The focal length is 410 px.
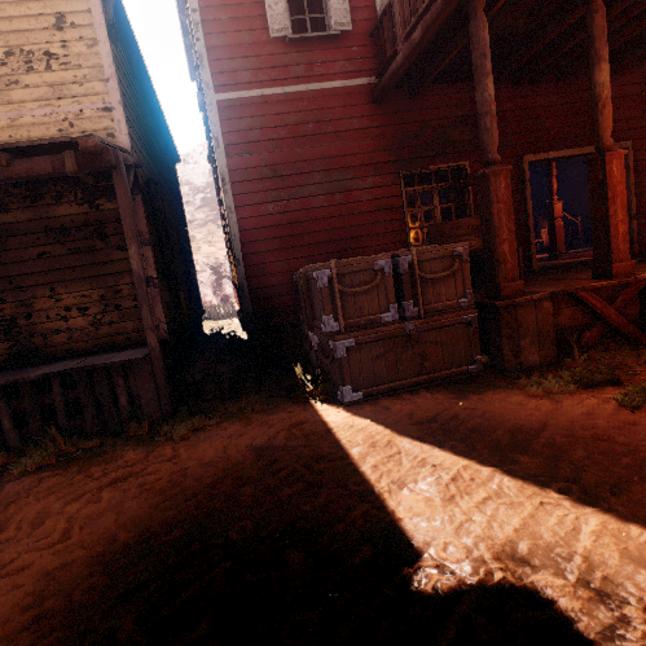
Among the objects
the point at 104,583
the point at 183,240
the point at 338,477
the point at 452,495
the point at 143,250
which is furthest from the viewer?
the point at 183,240

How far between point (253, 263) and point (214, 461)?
14.0 feet

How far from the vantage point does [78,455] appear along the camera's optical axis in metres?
4.77

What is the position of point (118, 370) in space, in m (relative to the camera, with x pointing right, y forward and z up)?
(-2.76, 5.32, -0.64)

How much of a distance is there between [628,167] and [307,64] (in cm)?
679

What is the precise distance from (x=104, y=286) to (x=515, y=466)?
6636mm

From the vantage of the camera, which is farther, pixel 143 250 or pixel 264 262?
pixel 264 262

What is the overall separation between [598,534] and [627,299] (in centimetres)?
465

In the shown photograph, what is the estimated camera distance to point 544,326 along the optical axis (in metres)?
5.73

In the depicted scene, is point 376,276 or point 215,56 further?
point 215,56

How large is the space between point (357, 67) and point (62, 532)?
8.28 metres

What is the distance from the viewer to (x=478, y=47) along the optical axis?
211 inches

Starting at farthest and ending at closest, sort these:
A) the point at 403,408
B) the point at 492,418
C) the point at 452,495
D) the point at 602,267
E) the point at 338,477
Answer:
the point at 602,267, the point at 403,408, the point at 492,418, the point at 338,477, the point at 452,495

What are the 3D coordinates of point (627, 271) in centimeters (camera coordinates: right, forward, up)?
(406, 598, 69)

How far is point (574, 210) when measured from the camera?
66.6ft

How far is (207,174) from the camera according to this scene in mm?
51725

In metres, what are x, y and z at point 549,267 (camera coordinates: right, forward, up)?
(5.22, 10.19, 1.28)

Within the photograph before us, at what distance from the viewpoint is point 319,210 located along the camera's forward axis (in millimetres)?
7796

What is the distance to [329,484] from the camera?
11.0ft

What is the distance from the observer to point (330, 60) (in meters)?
7.62

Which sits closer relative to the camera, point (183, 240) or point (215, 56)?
point (215, 56)

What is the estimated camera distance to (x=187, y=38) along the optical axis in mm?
15187

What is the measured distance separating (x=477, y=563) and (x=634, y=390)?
299cm
